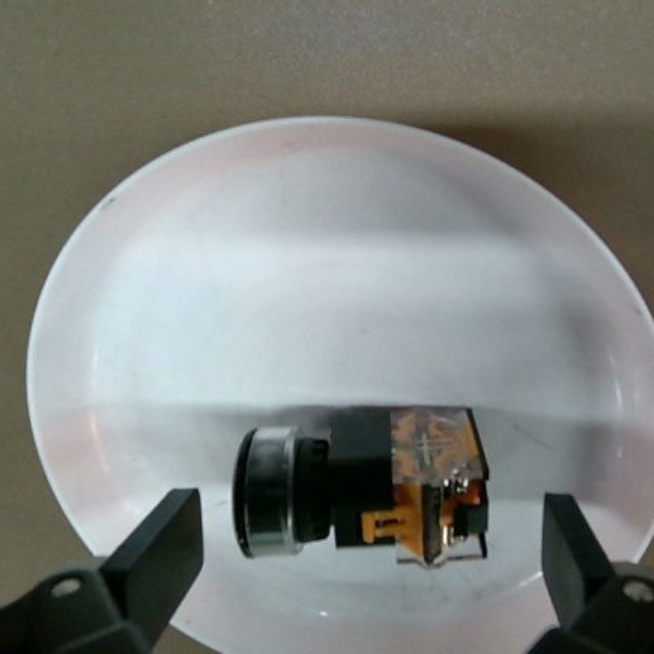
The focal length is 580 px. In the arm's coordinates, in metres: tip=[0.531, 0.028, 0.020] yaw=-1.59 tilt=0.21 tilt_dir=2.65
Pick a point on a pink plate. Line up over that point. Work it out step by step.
Pink plate: pixel (305, 235)
Spot straight below the gripper: (377, 507)
Error right in the image: about -0.021 m
Error up in the image: about 0.074 m
Image right, in the arm's axes = (cos(yaw), sin(yaw)) = (cos(-1.59), sin(-1.59)) = (-0.019, -1.000)
Image up, in the arm's axes = (-sin(yaw), cos(yaw)) = (1.000, -0.019)
Move = error right * image right + error up * image up = -0.021 * (-0.019, -1.000) + 0.074 * (1.000, -0.019) = (0.074, 0.020) m
New position = tip + move = (0.531, 0.028) + (0.074, 0.020) = (0.605, 0.048) m
Length of the move = sqrt(0.074^2 + 0.020^2) = 0.077 m
Lined up before the move (within 0.02 m)? 0.077 >= 0.02, so no
